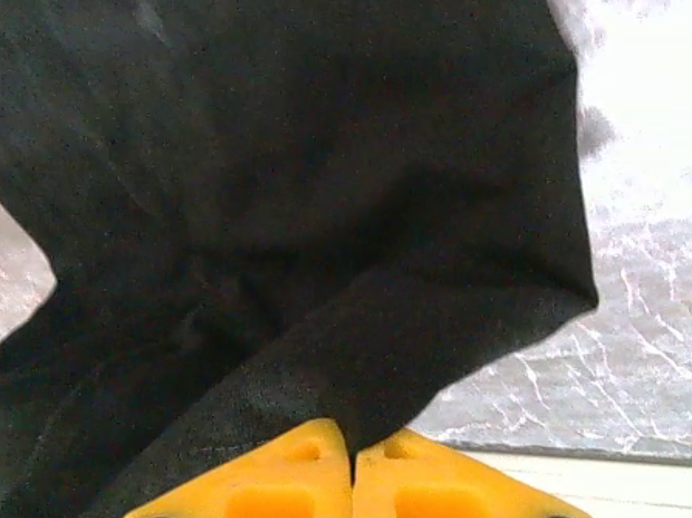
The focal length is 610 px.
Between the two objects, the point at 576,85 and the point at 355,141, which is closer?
the point at 576,85

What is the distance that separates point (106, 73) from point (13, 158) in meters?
0.075

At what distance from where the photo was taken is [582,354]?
0.203 m

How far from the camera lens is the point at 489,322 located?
0.463ft

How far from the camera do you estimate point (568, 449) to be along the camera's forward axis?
9.49 inches

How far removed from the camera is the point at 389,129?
165 millimetres

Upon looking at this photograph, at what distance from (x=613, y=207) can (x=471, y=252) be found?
4.0 centimetres

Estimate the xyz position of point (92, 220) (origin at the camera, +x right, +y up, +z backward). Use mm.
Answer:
(-103, 16, -245)

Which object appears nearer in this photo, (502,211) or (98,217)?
(502,211)

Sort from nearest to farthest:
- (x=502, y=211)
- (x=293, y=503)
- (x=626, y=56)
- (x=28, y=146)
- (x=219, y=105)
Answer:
(x=293, y=503) → (x=626, y=56) → (x=502, y=211) → (x=219, y=105) → (x=28, y=146)

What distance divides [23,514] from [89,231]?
115mm

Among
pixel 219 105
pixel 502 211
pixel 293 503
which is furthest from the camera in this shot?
pixel 219 105

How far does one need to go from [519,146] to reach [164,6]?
10.6 centimetres

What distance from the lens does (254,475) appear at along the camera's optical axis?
73 mm

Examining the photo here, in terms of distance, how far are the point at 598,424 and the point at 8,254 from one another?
10.80 inches

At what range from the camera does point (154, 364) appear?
21.1cm

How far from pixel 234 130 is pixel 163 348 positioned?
0.284 ft

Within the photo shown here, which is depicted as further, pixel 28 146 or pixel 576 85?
pixel 28 146

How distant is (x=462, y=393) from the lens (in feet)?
0.790

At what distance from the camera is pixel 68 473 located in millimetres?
179

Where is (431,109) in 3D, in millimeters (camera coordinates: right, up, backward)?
(22, 40, -157)

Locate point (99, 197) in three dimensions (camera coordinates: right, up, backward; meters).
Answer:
(-0.095, 0.024, -0.234)

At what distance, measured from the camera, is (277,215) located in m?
0.200
